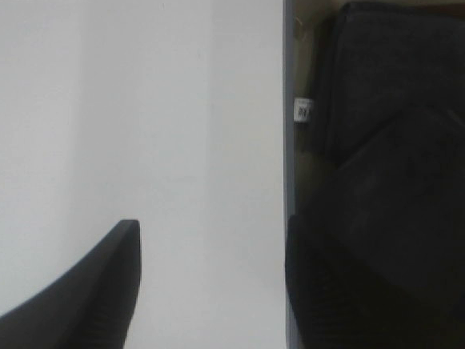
Q: Does the folded towel at x=390, y=86 lie on the left-hand or right-hand side of the gripper?
(a) right
(b) left
A: (a)
Q: Measured only along the gripper's pointing direction, how far away from the fingertips is the folded towel at x=390, y=86?
(a) 301 mm
(b) 31 mm
(c) 66 mm
(d) 141 mm
A: (a)
